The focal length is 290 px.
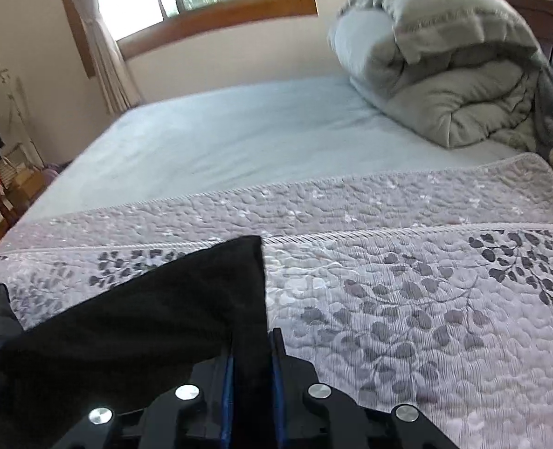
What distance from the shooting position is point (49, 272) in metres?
0.409

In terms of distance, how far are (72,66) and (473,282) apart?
8.793 feet

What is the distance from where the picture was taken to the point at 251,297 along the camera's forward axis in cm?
12.1

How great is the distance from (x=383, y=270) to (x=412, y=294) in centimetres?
4.5

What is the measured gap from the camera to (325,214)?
1.303 ft

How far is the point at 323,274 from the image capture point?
1.023 ft

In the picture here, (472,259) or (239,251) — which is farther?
(472,259)

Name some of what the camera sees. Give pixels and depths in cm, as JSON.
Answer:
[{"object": "quilt", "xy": [416, 319], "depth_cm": 24.0}]

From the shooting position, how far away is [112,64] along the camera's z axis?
1538 millimetres

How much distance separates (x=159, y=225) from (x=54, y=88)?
243.2 centimetres

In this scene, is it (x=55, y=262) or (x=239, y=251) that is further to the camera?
(x=55, y=262)

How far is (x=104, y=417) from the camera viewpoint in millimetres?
52

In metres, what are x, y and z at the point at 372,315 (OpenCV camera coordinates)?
(0.095, 0.085, 0.256)

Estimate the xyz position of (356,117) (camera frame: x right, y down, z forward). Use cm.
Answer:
(21.0, -28.3, 69.5)

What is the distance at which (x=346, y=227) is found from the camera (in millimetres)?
366

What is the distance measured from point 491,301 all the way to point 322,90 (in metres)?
0.893

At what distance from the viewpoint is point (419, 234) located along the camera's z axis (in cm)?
32.9

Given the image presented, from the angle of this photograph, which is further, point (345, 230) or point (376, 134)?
point (376, 134)
